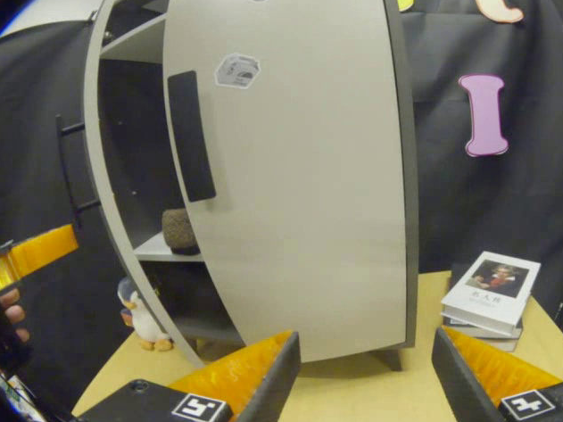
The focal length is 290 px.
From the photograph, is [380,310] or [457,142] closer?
[380,310]

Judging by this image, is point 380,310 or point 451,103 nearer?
point 380,310

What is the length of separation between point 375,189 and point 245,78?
203 millimetres

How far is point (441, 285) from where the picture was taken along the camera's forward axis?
0.71 meters

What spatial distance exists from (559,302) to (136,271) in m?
1.66

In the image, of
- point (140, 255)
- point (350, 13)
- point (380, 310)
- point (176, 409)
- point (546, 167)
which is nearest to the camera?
point (176, 409)

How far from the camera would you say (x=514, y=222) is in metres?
0.82

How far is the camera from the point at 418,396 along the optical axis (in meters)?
0.36

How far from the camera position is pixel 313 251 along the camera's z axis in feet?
1.10

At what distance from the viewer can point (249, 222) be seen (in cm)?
32.3

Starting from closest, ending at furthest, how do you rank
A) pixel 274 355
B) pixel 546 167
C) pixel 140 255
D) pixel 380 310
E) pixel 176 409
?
1. pixel 176 409
2. pixel 274 355
3. pixel 380 310
4. pixel 140 255
5. pixel 546 167

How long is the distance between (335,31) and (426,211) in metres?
0.85

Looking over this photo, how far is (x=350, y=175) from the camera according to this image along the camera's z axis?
30.8 cm

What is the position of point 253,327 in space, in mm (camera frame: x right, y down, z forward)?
(-48, 185, 377)

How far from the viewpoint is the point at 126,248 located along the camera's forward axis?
480 mm

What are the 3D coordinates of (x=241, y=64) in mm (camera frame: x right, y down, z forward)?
(-53, -174, 268)

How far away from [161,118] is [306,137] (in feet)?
1.65

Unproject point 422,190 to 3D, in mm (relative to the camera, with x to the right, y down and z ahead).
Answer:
(487, -87, 911)

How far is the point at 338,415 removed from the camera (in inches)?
14.69

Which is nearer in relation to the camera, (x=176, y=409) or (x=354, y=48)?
(x=176, y=409)

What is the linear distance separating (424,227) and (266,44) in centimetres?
93.0

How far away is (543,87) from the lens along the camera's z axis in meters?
0.59

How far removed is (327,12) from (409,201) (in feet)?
0.92
